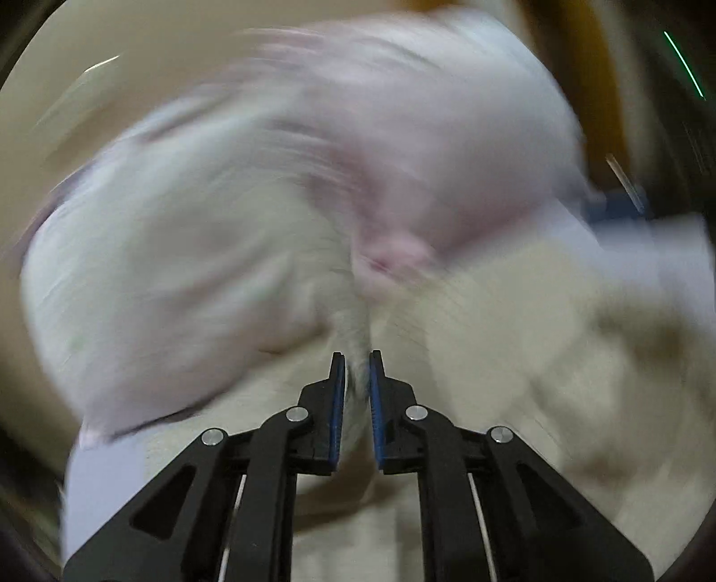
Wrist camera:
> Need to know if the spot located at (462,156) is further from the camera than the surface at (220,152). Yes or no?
yes
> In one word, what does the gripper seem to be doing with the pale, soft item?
Lifting
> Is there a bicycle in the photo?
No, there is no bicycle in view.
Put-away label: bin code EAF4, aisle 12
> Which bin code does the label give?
EAF4
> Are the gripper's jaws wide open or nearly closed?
Nearly closed
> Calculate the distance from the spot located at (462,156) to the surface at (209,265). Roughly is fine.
28 centimeters
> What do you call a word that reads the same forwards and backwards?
A palindrome
